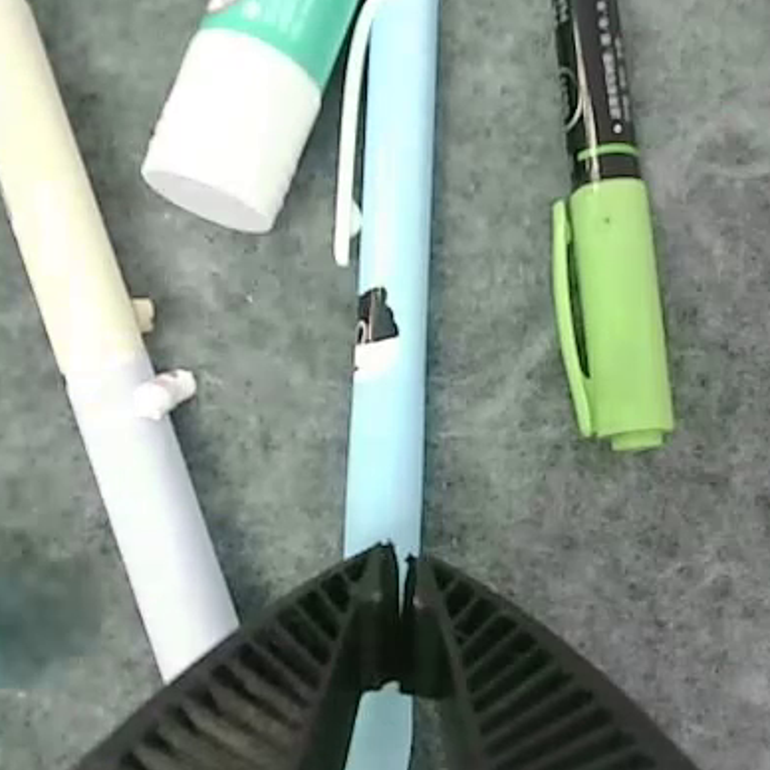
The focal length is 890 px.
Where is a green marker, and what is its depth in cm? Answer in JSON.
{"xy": [608, 256], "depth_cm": 13.8}
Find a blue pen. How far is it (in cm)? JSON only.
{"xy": [387, 256], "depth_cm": 13.6}
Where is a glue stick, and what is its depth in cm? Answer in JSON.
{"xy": [262, 98], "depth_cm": 12.7}
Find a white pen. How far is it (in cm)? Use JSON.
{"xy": [76, 296], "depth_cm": 12.9}
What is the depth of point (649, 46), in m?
0.151
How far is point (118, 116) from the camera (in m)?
0.140
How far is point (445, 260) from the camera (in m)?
0.144
